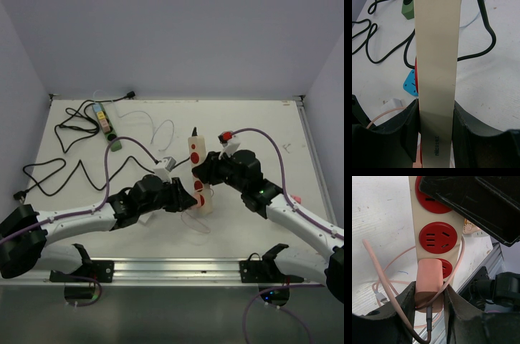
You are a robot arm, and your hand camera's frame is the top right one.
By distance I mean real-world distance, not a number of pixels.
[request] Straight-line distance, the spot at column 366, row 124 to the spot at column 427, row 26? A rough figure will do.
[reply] 16 centimetres.
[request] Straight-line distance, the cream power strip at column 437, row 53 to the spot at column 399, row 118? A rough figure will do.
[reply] 5 centimetres.
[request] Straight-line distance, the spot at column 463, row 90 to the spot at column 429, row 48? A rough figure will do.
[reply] 24 centimetres.
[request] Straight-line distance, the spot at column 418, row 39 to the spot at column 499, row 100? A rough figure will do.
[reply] 24 centimetres.
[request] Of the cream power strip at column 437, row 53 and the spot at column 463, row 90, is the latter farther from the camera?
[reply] Yes.
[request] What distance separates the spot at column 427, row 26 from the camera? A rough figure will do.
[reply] 8 centimetres.
